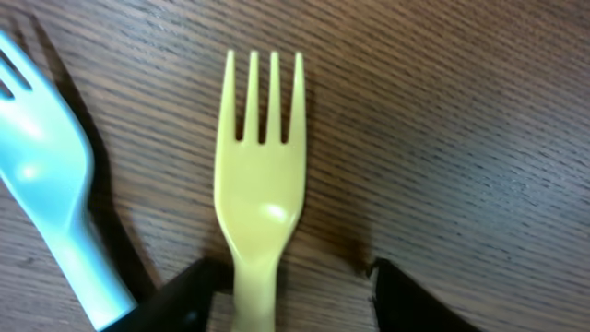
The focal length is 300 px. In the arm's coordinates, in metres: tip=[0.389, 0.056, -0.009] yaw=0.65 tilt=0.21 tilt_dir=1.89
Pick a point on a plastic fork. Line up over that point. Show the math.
Plastic fork: at (259, 169)
Spot straight below the gripper: (291, 263)
Error right in the picture ≈ -0.010 m
Error up in the picture ≈ 0.034 m
Picture right, in the arm's axes = (cos(yaw), sin(yaw)) = (cos(0.65), sin(0.65)) = (0.796, 0.605)
Picture up, in the arm's axes = (-sin(yaw), cos(yaw)) = (-0.605, 0.796)
Move = error right · picture right + error up · picture up = -0.010 · (0.796, 0.605) + 0.034 · (-0.605, 0.796) = (-0.029, 0.021) m
New position = tip + move = (0.389, 0.056) + (-0.029, 0.021) = (0.360, 0.077) m
Distance to move = √((-0.029)² + 0.021²) = 0.036 m
Lined up before the move (within 0.02 m)? 0.036 ≥ 0.02, so no
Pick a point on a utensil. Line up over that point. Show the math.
Utensil: at (46, 153)
Spot straight below the gripper: (291, 263)
Error right in the picture ≈ -0.066 m
Error up in the picture ≈ 0.039 m
Picture right, in the arm's axes = (cos(yaw), sin(yaw)) = (cos(0.65), sin(0.65)) = (0.796, 0.605)
Picture up, in the arm's axes = (-sin(yaw), cos(yaw)) = (-0.605, 0.796)
Move = error right · picture right + error up · picture up = -0.066 · (0.796, 0.605) + 0.039 · (-0.605, 0.796) = (-0.076, -0.009) m
New position = tip + move = (0.389, 0.056) + (-0.076, -0.009) = (0.313, 0.047) m
Distance to move = √((-0.076)² + (-0.009)²) = 0.077 m
Lined up before the move (within 0.02 m)? 0.077 ≥ 0.02, so no
